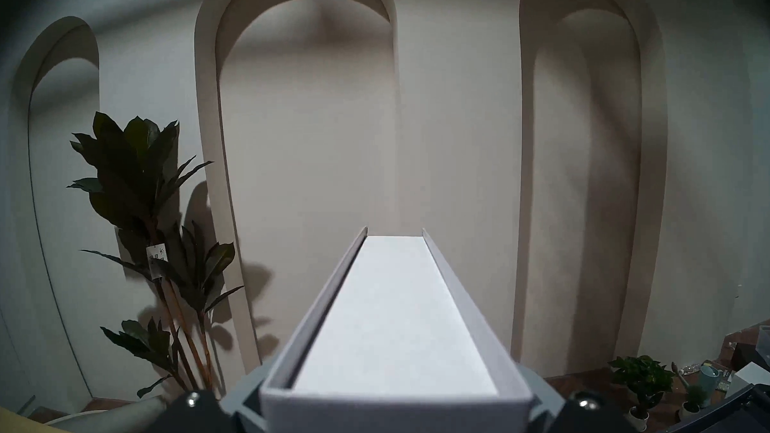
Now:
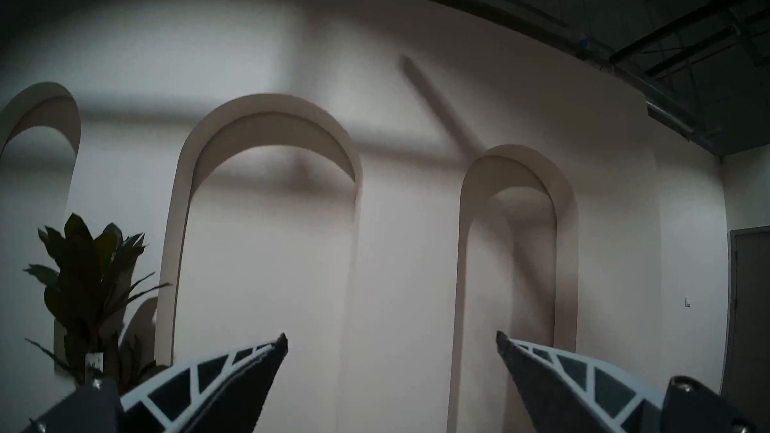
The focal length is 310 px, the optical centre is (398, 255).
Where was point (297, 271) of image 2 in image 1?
[341, 135]
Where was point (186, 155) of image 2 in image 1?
[202, 33]
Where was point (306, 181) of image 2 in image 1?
[335, 33]
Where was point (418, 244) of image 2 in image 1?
[473, 81]
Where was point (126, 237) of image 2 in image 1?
[162, 130]
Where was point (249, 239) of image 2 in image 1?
[285, 108]
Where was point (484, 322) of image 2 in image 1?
[558, 170]
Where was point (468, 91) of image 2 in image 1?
out of view
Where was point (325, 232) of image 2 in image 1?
[364, 86]
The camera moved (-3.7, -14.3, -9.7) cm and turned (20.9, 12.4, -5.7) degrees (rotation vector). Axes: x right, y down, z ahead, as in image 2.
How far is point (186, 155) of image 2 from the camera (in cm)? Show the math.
In image 1: (202, 33)
Lens distortion: too large to triangulate
Estimated depth ≈ 126.3 cm
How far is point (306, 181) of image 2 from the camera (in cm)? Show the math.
In image 1: (335, 33)
Lens distortion: too large to triangulate
Estimated depth ≈ 153.5 cm
